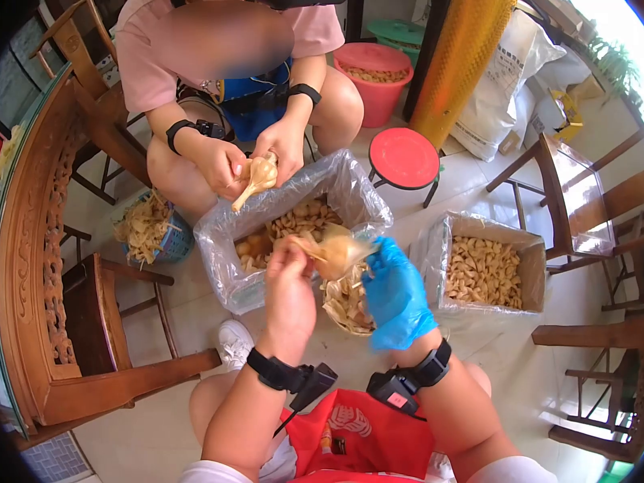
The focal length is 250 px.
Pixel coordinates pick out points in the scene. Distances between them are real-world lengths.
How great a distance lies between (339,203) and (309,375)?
0.49 meters

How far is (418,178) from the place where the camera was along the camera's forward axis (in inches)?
26.45

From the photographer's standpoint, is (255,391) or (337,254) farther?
(337,254)

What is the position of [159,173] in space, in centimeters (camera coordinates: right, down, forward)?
(-34.5, -14.2, 42.5)

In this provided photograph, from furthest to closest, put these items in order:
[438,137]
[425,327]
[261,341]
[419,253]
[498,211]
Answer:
[498,211], [438,137], [419,253], [261,341], [425,327]

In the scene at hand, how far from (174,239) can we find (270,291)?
24.43 inches

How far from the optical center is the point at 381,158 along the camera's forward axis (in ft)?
2.25

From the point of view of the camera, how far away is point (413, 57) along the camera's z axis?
768 mm

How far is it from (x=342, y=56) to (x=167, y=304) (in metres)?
1.13

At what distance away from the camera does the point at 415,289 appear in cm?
26.1

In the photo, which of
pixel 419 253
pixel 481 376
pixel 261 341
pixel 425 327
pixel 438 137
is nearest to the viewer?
pixel 425 327

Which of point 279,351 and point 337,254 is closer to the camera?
point 279,351

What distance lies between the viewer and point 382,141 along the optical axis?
0.70 meters

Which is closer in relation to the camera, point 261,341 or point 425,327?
point 425,327

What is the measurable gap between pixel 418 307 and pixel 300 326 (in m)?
0.14

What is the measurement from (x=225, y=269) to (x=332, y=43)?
551 mm

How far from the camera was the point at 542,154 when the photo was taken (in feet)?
1.68

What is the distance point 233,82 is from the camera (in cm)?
43.4

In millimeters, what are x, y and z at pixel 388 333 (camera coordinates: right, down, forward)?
(68, 96, 238)

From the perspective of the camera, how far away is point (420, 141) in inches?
27.25

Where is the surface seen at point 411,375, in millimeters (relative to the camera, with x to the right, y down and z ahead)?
(97, 148, 231)

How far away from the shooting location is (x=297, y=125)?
0.36 meters

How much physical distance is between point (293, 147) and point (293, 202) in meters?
0.28
